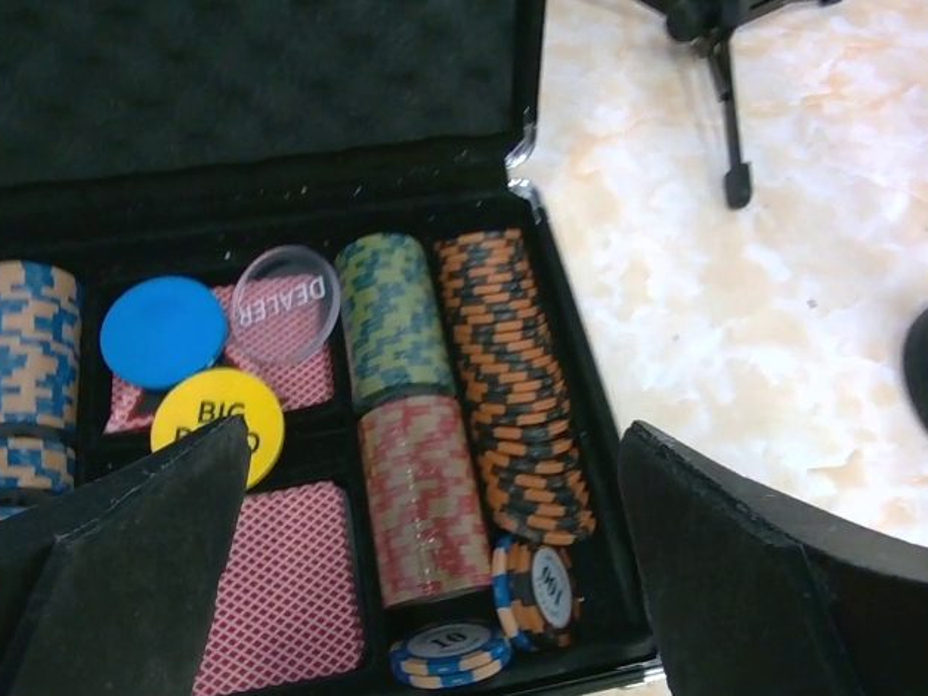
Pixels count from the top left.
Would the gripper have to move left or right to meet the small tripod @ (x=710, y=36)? Right.
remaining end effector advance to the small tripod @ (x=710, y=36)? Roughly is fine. 29 cm.
